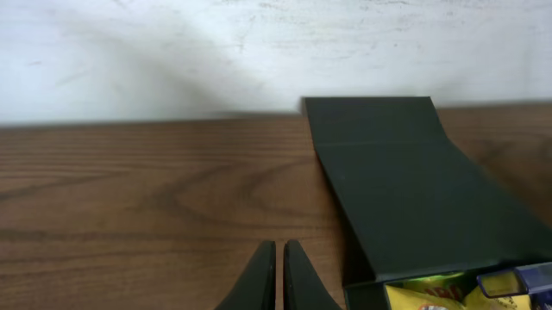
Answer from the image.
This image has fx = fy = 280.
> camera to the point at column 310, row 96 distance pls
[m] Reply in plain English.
From the lens, the point at column 310, row 96 is about 0.396 metres away.
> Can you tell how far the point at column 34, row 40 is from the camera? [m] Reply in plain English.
Judging by eye, the point at column 34, row 40 is 0.259 metres from the camera.
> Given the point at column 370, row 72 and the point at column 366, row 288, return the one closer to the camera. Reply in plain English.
Of the two, the point at column 370, row 72 and the point at column 366, row 288, the one nearest the camera is the point at column 366, row 288.
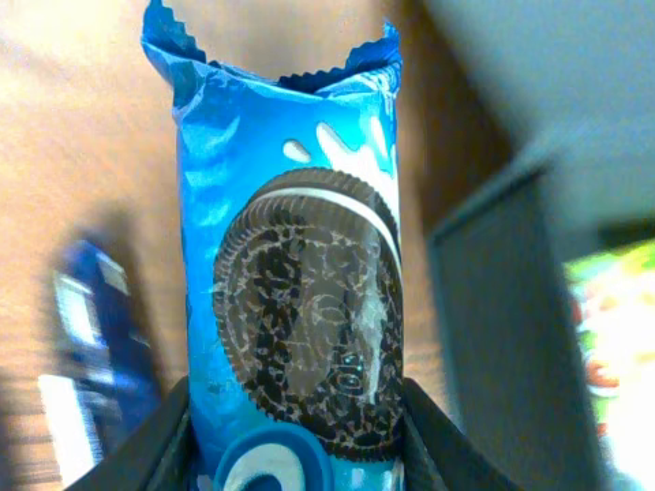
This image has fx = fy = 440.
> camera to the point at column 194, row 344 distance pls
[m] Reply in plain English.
From the lens, the point at column 194, row 344 is about 0.069 metres away.
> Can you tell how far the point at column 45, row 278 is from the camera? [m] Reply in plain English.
Judging by eye, the point at column 45, row 278 is 0.160 metres from the camera.
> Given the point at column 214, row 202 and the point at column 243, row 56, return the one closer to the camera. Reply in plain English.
Of the two, the point at column 214, row 202 and the point at column 243, row 56, the one nearest the camera is the point at column 214, row 202.
